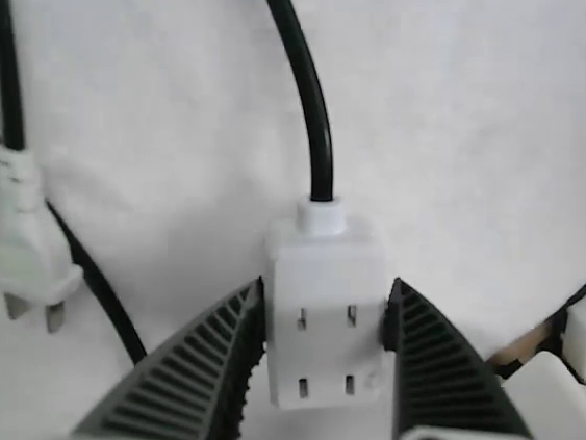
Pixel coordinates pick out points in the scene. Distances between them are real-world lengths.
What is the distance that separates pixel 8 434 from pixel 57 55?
0.481 ft

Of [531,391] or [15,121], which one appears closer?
[15,121]

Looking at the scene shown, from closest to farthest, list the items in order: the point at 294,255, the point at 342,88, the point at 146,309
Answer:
the point at 294,255 < the point at 342,88 < the point at 146,309

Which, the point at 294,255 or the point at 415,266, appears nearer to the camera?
the point at 294,255

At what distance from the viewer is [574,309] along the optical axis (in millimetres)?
187

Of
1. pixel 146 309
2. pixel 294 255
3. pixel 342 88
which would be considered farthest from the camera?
pixel 146 309

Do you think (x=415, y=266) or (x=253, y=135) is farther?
(x=415, y=266)

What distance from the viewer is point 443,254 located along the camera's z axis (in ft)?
0.55

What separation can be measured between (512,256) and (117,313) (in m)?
0.14

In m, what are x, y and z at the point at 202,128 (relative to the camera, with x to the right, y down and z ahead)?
(-0.025, -0.026, 0.131)

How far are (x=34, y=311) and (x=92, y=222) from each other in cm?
4.0

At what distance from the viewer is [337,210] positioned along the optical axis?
114 mm

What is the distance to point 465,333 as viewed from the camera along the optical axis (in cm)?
18.9

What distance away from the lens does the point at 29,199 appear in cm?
13.2

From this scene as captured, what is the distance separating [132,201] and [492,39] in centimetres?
11.3

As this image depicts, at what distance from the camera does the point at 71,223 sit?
14.0 cm

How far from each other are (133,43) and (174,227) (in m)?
0.05

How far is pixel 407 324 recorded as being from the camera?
107 millimetres

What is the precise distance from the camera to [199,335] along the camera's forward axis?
10.4 cm

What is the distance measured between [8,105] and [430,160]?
118mm

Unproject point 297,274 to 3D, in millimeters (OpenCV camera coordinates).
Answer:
(1, 13, 111)

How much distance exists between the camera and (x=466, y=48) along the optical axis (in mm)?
131

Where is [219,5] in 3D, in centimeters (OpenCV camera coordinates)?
(-1.8, -5.3, 11.6)
